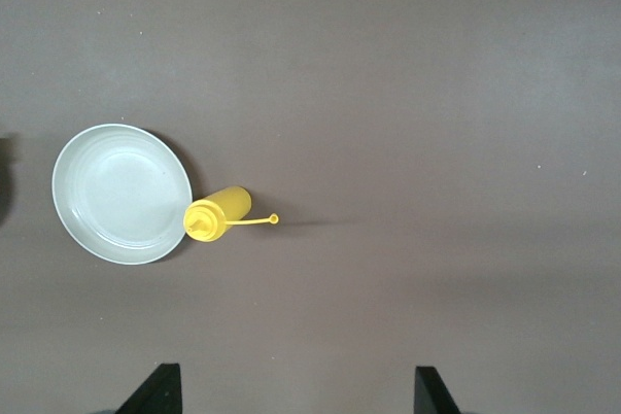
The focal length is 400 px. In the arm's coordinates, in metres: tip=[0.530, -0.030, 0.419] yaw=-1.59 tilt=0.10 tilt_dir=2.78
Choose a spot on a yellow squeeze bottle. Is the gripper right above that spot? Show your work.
Yellow squeeze bottle: at (212, 215)
Where the gripper would land: (327, 209)
Error right in the image ≈ -0.120 m
Error up in the image ≈ 0.019 m
Image right, in the arm's axes = (cos(yaw), sin(yaw)) = (cos(-1.59), sin(-1.59)) = (-0.019, -1.000)
Image up, in the arm's axes = (-sin(yaw), cos(yaw)) = (1.000, -0.019)
Move = error right * image right + error up * image up = -0.120 * (-0.019, -1.000) + 0.019 * (1.000, -0.019) = (0.021, 0.120) m
Target = tip + move = (0.530, -0.030) + (0.021, 0.120) = (0.551, 0.090) m
Distance to move = sqrt(0.021^2 + 0.120^2) = 0.122 m
Lined up (within 0.02 m)? 0.122 >= 0.02, so no
